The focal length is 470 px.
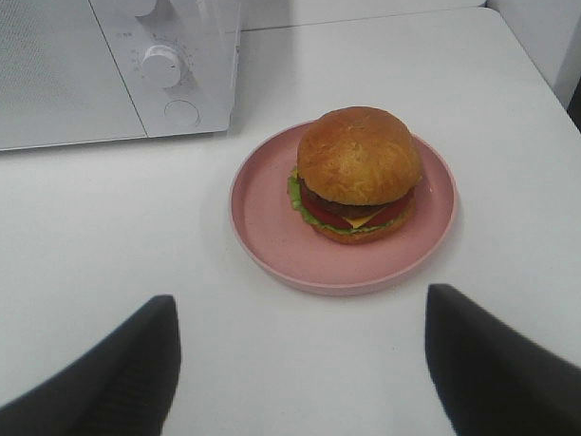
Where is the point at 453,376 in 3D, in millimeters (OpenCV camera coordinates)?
(35, 34, 105)

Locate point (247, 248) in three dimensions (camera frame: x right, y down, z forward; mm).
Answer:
(-37, 26, 411)

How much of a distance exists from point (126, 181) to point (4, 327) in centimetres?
17.8

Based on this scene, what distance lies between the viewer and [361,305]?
394mm

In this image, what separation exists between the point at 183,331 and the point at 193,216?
0.124 meters

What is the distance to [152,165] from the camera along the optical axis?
1.730 ft

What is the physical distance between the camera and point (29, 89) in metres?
0.480

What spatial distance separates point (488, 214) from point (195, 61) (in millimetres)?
315

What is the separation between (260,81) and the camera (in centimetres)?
61.4

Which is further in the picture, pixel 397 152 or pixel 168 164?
pixel 168 164

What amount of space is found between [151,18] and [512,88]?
0.410m

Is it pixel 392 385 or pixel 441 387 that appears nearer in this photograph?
pixel 441 387

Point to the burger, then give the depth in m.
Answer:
(356,172), 0.367 m

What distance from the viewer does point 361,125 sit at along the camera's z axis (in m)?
0.378

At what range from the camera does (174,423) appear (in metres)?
0.350

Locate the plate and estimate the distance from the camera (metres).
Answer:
[266, 220], 0.452 metres

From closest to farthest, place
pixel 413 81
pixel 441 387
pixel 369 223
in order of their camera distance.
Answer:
1. pixel 441 387
2. pixel 369 223
3. pixel 413 81

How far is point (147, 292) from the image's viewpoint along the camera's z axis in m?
0.421

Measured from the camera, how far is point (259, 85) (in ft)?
1.999
